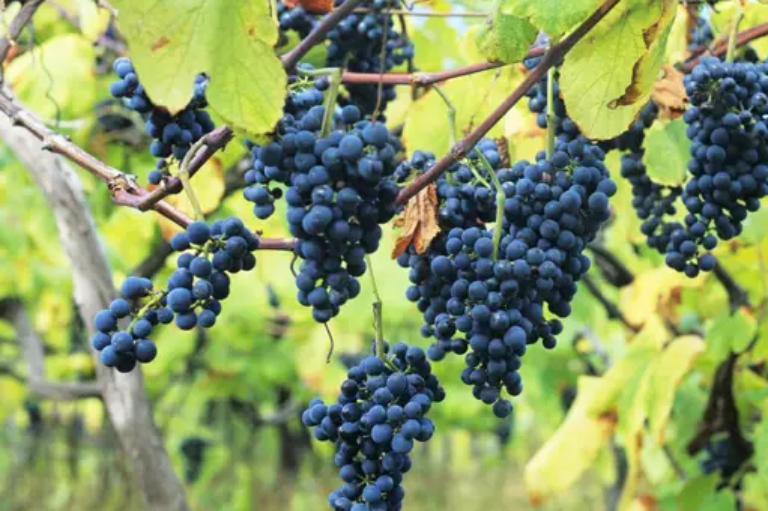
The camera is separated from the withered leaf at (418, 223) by 90.3 cm.
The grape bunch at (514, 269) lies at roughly 88.0 cm from the camera.
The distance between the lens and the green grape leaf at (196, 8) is 81.9 cm.
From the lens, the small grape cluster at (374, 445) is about 90.2 cm away.
